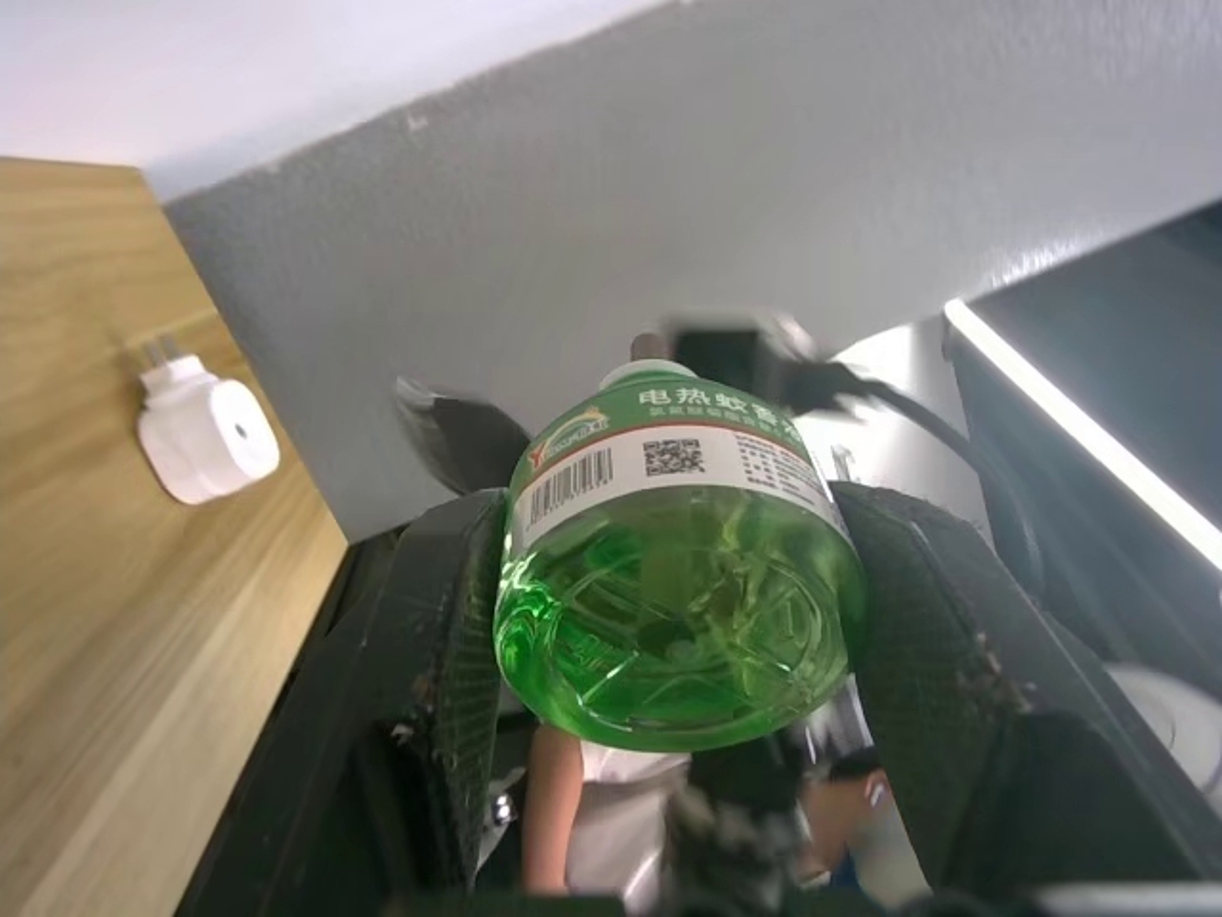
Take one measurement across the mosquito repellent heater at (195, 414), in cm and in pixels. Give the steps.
Actual span ≈ 6.0 cm
Opposite edges: (140, 442), (248, 388)
Span in pixels = sqrt((248 - 140)^2 + (442 - 388)^2) = 121 px
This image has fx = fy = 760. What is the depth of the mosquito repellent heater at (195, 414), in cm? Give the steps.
Distance = focal length * actual span / span in pixels = 760 * 6.0 / 121 = 37.7 cm
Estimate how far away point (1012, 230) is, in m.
0.833
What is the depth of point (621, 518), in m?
0.077
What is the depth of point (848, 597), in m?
0.082
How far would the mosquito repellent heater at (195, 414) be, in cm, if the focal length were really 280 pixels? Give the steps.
Distance = focal length * actual span / span in pixels = 280 * 6.0 / 121 = 13.9 cm
